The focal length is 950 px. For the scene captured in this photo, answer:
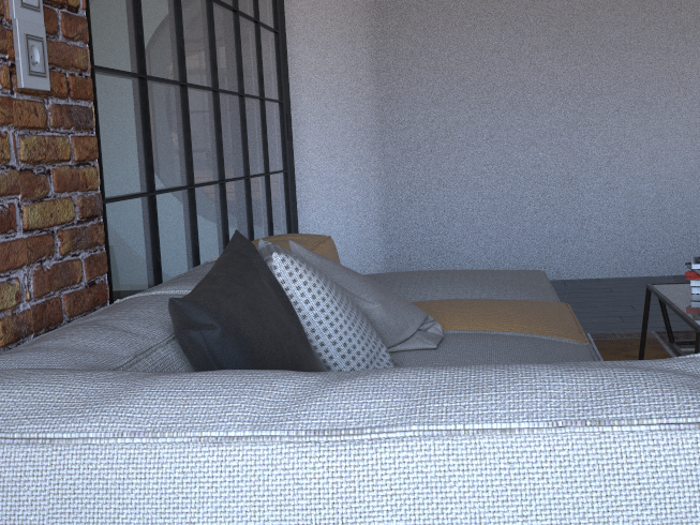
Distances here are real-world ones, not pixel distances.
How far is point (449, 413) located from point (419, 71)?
5213mm

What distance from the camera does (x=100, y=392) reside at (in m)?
1.12

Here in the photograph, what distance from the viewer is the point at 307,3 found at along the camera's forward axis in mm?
6074

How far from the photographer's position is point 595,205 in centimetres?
599

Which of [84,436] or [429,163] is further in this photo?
[429,163]

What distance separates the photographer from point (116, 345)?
1505 mm

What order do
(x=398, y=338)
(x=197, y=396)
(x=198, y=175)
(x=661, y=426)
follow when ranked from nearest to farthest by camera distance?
(x=661, y=426) < (x=197, y=396) < (x=398, y=338) < (x=198, y=175)

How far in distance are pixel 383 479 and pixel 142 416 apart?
28 centimetres

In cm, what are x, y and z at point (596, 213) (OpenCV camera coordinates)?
(156, -31, 600)

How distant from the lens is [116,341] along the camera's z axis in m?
1.52

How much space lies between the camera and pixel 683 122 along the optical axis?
19.2ft

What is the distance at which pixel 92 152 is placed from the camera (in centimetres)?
212

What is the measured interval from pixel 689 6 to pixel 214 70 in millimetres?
3342

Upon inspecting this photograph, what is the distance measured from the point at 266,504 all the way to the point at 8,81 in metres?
1.09

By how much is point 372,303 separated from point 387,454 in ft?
3.98

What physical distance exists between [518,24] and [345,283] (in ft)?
13.2

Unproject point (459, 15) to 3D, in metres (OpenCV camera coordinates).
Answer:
(0.69, -1.56, 5.96)

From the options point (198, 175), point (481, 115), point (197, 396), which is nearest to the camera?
point (197, 396)

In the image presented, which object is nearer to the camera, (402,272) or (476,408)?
(476,408)

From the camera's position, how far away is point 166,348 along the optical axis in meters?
1.58

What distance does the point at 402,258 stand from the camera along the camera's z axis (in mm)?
6205

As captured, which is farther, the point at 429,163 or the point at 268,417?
the point at 429,163

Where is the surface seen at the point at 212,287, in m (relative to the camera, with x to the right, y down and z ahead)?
(-0.24, 0.04, 1.66)
